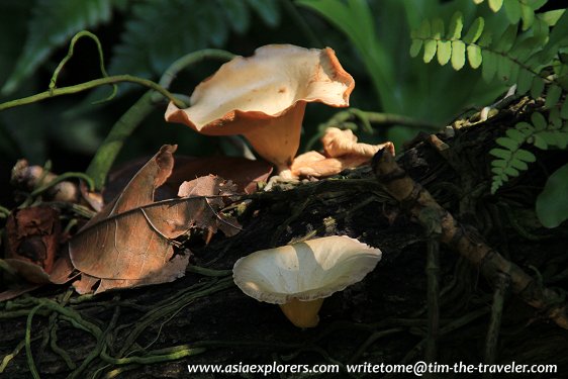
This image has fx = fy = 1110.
### Determine whether the white mushroom seen at x=304, y=274 or the mushroom seen at x=266, y=97 is larger by longest dimension.
A) the mushroom
B) the white mushroom
A

### Tell me the width of the fern frond seen at x=501, y=53 in the real world.
A) 14 mm
B) 58 mm
C) 28 mm
C

### Which of these is closer to the viewer: the twig seen at x=495, y=318 or the dry brown leaf seen at x=139, y=232?
A) the twig
B) the dry brown leaf
A

### Do you know how wide the dry brown leaf seen at x=139, y=232 is?
A) 80 mm
B) 38 mm
C) 18 mm
B

### Camera-to-mushroom seen at x=266, y=97 range?
A) 91 mm
B) 263 mm
C) 445 mm
D) 155 mm
C

